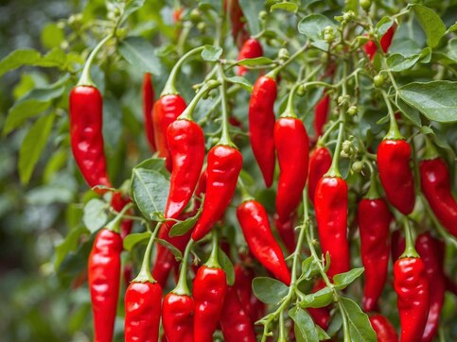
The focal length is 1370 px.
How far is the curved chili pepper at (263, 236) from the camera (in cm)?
73.6
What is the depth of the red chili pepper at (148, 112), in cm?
82.8
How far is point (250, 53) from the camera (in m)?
0.779
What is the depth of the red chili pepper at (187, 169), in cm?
71.2
